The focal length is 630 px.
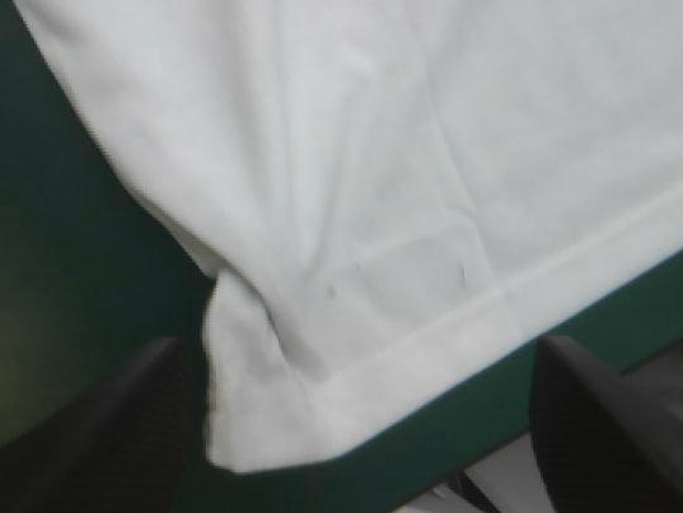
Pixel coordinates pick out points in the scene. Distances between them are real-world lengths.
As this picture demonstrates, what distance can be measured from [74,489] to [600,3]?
0.220 metres

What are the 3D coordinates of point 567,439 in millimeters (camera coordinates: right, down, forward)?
(37, 30, 104)

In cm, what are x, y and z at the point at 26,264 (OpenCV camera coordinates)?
(-9.7, 0.2, 19.9)

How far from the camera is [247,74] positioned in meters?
0.199

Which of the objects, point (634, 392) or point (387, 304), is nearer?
point (634, 392)

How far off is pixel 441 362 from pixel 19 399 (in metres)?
0.137

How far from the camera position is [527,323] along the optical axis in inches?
9.03

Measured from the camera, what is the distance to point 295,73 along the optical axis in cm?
20.1

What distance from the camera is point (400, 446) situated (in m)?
0.229

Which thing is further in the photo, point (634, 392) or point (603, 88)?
point (603, 88)

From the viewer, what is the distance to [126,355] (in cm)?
20.9

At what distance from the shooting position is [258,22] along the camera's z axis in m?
0.194

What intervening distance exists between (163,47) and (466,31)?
10.0 cm

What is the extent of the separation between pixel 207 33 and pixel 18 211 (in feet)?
0.262

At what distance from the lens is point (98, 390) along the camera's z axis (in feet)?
0.317

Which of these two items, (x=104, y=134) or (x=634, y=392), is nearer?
(x=634, y=392)

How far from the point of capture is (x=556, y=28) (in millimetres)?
216

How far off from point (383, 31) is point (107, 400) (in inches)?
6.07

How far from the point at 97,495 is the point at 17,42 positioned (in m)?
0.155

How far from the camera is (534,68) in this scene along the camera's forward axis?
0.710ft

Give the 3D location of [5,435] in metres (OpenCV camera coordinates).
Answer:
(-0.105, 0.056, 0.206)
